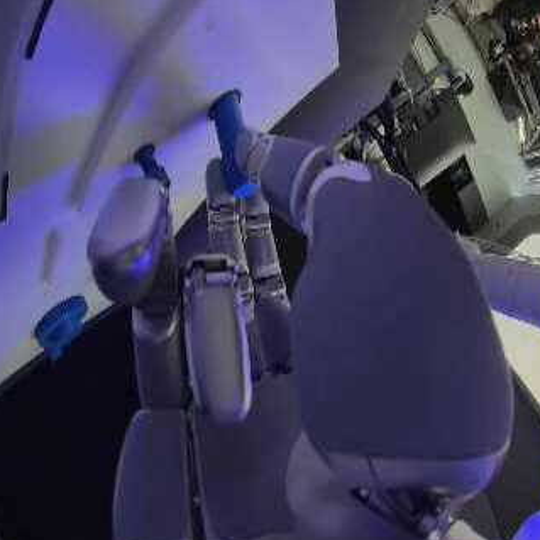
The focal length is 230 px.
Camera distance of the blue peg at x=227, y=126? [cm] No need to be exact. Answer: 11 centimetres
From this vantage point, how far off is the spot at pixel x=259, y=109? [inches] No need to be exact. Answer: 6 inches
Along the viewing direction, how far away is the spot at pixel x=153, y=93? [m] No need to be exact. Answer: 0.08 metres
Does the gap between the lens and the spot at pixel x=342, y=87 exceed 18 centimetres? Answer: Yes
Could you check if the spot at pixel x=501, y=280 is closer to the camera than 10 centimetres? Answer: No
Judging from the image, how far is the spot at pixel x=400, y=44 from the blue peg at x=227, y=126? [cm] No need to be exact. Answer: 28 centimetres
